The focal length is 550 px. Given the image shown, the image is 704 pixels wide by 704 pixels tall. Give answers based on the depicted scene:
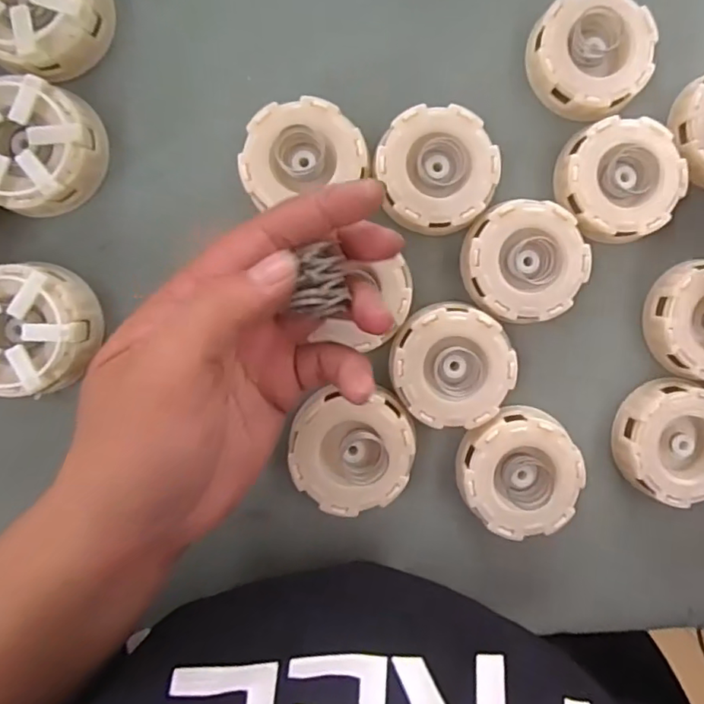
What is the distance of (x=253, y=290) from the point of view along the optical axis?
0.626ft

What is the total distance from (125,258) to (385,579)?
0.208m

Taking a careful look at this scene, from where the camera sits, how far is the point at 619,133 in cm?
25.1

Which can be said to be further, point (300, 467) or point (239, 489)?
point (300, 467)

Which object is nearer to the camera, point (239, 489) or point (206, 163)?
point (239, 489)

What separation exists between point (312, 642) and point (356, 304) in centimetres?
13.8

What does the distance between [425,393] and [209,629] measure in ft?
0.437

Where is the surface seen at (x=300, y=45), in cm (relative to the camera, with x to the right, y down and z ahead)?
(-2.5, -15.8, 27.2)

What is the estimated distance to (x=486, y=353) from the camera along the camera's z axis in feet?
0.887

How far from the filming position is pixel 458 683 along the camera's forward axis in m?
0.227

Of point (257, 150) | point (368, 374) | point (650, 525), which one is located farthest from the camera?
point (650, 525)

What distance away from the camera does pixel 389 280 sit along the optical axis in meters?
0.268

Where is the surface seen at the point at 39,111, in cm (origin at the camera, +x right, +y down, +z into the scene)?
(-13.8, -11.1, 25.7)

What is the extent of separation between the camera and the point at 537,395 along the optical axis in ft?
0.959

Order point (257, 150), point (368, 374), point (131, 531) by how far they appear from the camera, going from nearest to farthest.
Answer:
1. point (131, 531)
2. point (368, 374)
3. point (257, 150)

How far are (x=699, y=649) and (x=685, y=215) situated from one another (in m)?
0.598

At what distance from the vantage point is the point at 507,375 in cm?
27.1

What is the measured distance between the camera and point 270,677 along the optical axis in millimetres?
233

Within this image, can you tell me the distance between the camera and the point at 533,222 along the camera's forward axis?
26.0 cm

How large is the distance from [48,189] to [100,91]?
60 mm

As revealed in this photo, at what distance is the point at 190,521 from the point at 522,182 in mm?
220

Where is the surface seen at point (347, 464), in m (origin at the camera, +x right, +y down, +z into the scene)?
(0.000, 0.053, 0.281)
